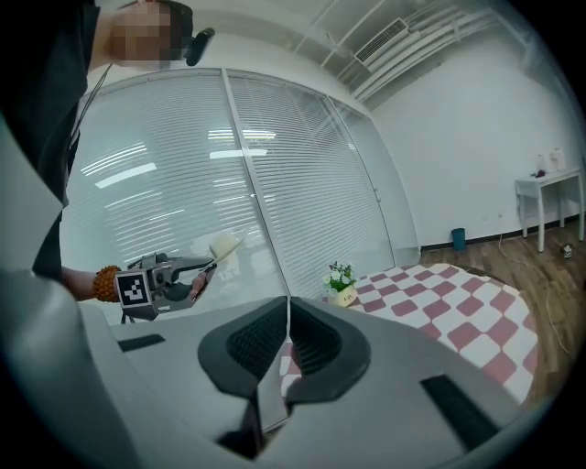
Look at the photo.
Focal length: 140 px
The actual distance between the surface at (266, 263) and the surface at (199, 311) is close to 341 mm.
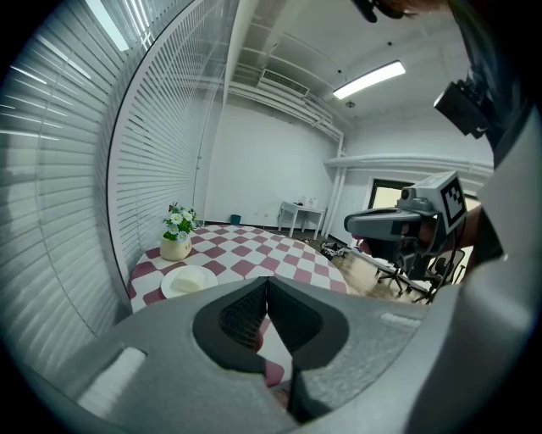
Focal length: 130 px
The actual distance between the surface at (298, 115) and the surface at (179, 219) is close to 3112 mm.
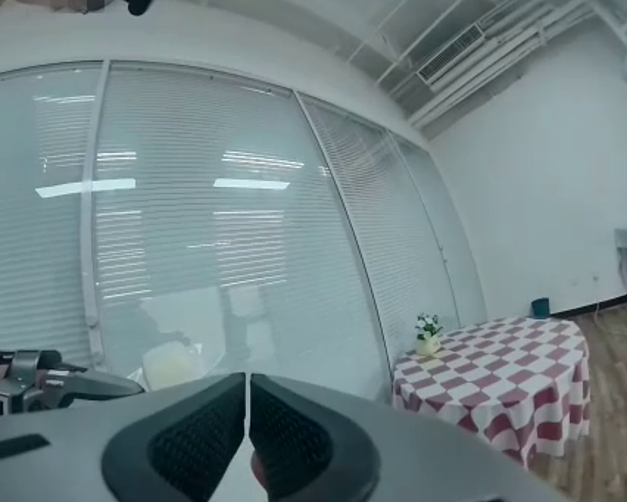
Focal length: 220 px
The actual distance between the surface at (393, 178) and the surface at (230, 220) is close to 1371 mm.
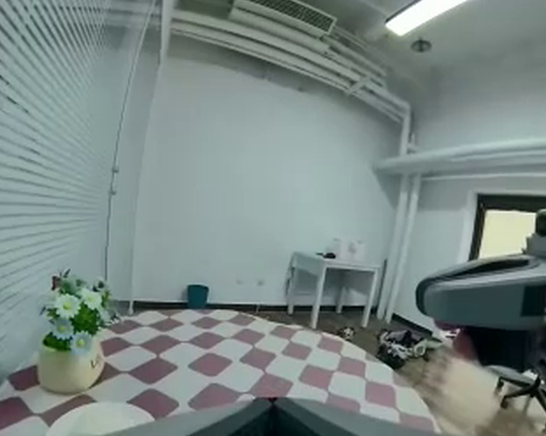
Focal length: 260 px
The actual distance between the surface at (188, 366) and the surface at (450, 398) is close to 2163 mm.
